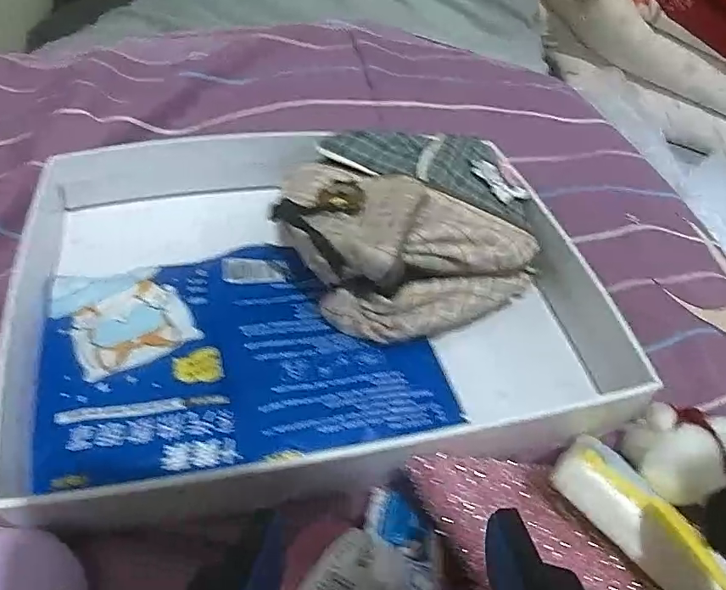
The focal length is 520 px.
Between point (415, 452) and point (60, 126), which is further from where the shot was taken?
[a] point (415, 452)
[b] point (60, 126)
Answer: b
What's the camera's distance to point (296, 160)?
[a] 0.142 m
[b] 0.287 m
Answer: b
Tell me the distance from the camera to point (695, 384).
[a] 0.243 m
[b] 0.518 m
[c] 0.054 m
[d] 0.114 m
Answer: a
distance camera point (59, 225)
[a] 0.350 m
[b] 0.246 m
Answer: b
Point (517, 249) is how far from the camera?
[a] 0.115 m
[b] 0.458 m
[c] 0.229 m
[d] 0.914 m
Answer: c
the depth at point (397, 199)?
[a] 0.233 m
[b] 0.122 m
Answer: a
From point (415, 452), how far is point (397, 199)?
[a] 0.116 m
[b] 0.231 m
[c] 0.058 m
Answer: a
